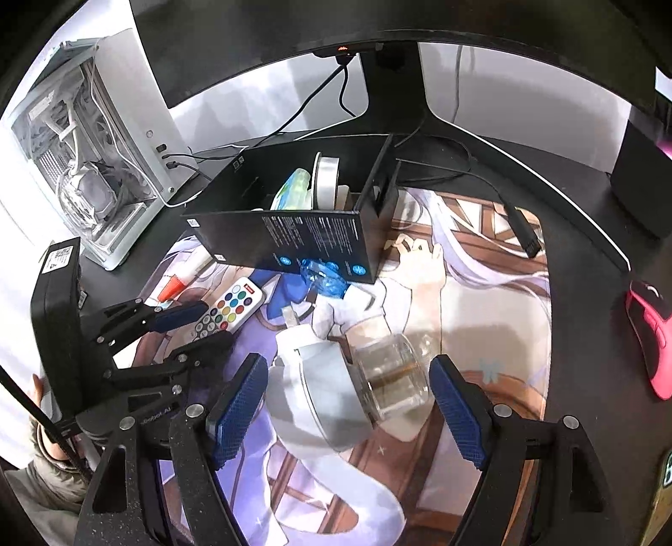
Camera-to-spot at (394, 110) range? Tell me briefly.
34.3 cm.
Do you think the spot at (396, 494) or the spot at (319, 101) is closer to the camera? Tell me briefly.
The spot at (396, 494), I think.
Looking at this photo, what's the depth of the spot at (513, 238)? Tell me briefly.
Looks like 19.9 cm.
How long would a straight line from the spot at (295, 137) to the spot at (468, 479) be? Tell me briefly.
They're about 54.5 cm apart.
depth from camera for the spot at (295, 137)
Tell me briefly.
45.4 cm from the camera.
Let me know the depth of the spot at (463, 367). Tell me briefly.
It's about 14.8 cm away.
